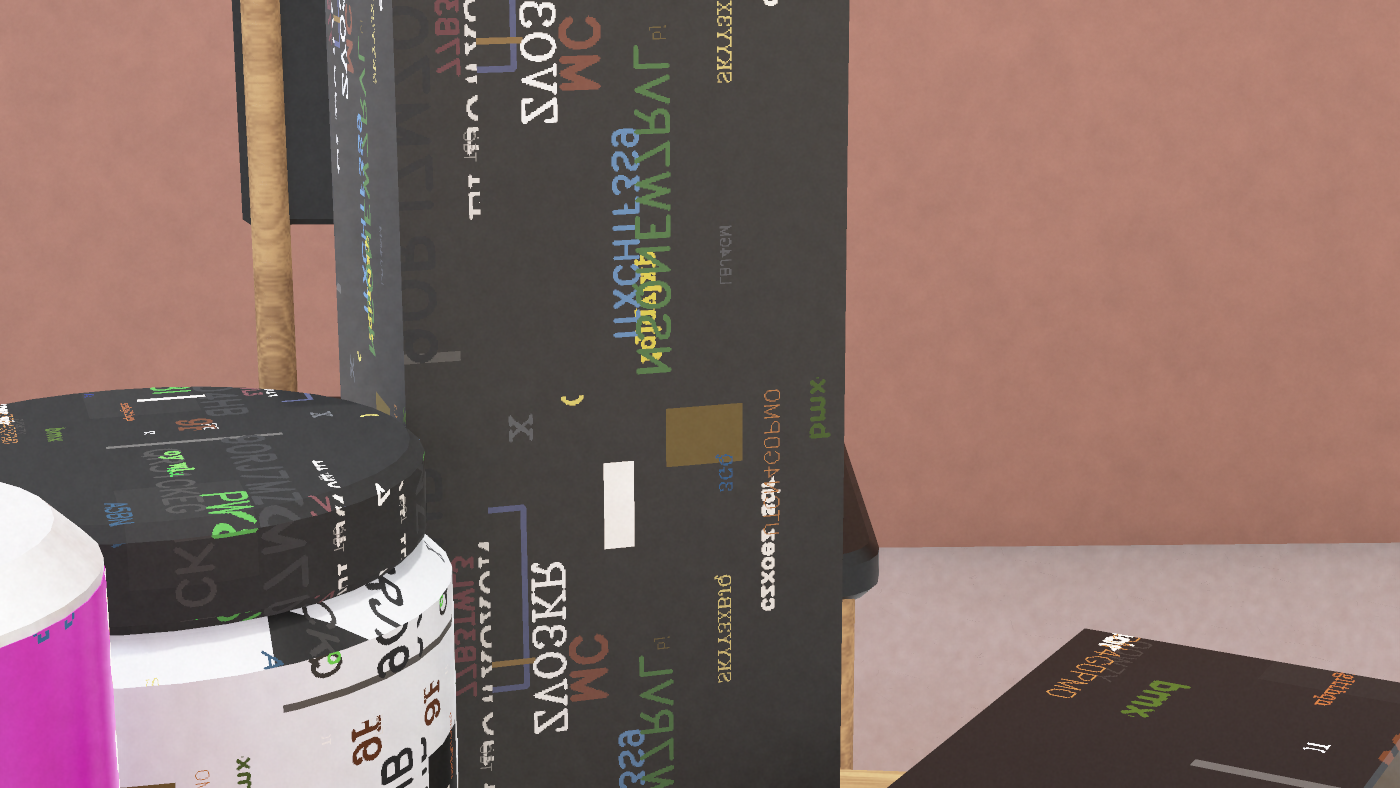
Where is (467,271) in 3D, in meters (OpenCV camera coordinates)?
(-0.036, -0.019, 0.354)

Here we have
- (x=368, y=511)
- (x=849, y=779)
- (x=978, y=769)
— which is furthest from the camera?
(x=849, y=779)

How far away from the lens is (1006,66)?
2756 millimetres

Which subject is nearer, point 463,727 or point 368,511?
point 368,511

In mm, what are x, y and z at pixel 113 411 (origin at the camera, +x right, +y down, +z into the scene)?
(-89, 3, 350)

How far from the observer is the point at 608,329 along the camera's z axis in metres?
0.363

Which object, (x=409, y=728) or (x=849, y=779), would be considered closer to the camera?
(x=409, y=728)

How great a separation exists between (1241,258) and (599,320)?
2.551 m

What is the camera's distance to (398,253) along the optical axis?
352 mm

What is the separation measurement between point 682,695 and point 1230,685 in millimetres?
98

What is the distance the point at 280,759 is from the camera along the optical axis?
30.2cm

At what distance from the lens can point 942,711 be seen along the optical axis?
234.6 cm

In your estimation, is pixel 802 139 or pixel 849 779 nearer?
pixel 802 139

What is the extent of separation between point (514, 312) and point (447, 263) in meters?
0.013

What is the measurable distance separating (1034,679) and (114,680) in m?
0.176

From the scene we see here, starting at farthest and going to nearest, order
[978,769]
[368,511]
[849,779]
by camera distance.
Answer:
[849,779]
[978,769]
[368,511]

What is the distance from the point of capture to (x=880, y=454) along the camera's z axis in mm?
2864

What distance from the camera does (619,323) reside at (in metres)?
0.364

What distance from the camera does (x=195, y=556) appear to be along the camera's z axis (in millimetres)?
294

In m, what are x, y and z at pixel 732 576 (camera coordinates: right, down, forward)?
(0.005, 0.030, 0.380)

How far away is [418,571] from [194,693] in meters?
0.043

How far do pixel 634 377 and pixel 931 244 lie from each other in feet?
8.076

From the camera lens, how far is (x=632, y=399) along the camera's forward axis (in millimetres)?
367
